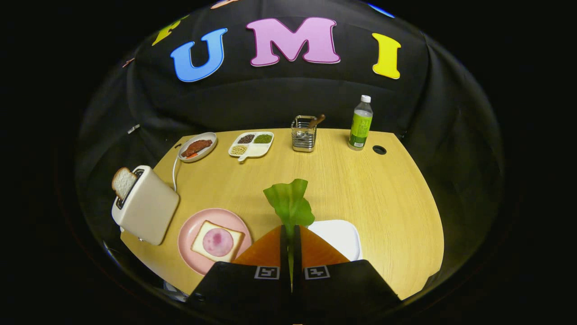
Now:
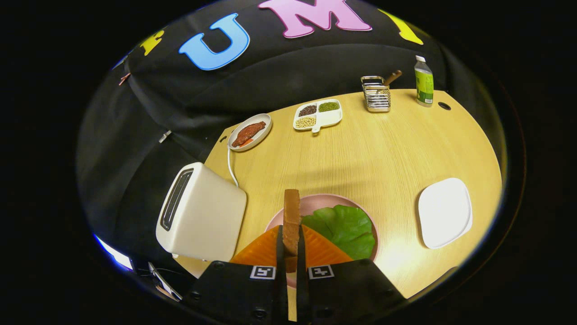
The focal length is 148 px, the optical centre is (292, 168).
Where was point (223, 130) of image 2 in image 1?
[181, 137]
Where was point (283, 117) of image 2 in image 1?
[227, 139]
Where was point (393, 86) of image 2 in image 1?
[337, 126]
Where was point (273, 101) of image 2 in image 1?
[225, 122]
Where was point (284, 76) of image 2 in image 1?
[239, 102]
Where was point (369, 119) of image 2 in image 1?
[290, 157]
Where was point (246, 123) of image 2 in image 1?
[198, 138]
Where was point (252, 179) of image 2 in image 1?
[186, 188]
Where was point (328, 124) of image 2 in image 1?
[254, 156]
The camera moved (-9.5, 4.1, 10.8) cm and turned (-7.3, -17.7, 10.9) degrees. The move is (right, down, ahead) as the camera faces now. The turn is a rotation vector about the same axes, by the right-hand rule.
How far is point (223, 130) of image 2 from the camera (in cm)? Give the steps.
Match in image 1: (181, 137)
Lens distortion: too large to triangulate
Depth ≈ 80.8 cm
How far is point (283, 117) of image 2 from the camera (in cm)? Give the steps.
Match in image 1: (227, 139)
Lens distortion: too large to triangulate
Depth ≈ 57.0 cm
